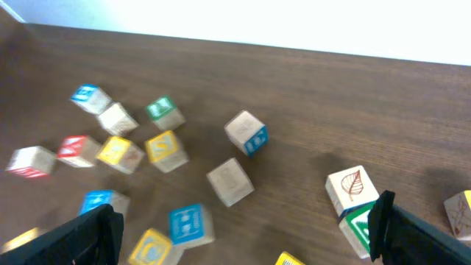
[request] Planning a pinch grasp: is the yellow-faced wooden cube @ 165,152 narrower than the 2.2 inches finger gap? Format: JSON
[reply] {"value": true}
